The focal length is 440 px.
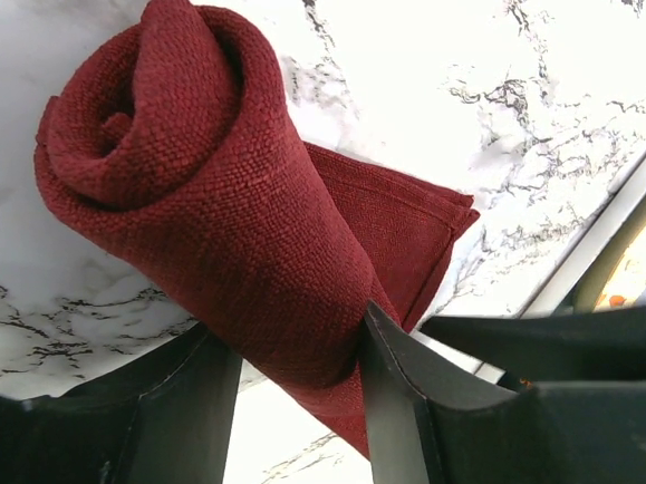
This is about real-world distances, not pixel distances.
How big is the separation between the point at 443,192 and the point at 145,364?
0.15 metres

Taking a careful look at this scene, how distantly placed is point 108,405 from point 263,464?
188mm

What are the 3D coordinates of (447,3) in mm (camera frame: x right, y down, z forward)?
(40, -76, 141)

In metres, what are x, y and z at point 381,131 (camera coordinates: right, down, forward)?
(0.020, -0.038, 0.151)

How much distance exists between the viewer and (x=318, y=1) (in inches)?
4.45

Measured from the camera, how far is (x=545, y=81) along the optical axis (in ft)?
0.66

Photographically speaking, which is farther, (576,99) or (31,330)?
(576,99)

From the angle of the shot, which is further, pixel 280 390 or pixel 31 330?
pixel 280 390

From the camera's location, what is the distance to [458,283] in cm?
25.6

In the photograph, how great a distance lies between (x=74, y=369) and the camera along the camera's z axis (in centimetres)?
12.2

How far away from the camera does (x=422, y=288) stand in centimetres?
22.0

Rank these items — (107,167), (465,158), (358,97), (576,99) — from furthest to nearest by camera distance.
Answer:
1. (576,99)
2. (465,158)
3. (358,97)
4. (107,167)

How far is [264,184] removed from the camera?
0.09 m

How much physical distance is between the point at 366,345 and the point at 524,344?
9.1 centimetres

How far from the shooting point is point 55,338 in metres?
0.11

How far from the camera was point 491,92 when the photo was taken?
18.0 cm

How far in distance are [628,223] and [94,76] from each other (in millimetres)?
391

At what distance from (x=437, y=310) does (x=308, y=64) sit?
178 mm

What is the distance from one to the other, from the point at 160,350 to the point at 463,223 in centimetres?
16.2

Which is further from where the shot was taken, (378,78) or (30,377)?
(378,78)

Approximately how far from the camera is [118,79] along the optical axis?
81mm

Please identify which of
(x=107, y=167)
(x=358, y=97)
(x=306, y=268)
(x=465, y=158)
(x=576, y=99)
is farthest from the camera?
(x=576, y=99)

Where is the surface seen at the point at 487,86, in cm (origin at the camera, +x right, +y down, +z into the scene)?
(6.6, -6.2, 17.6)
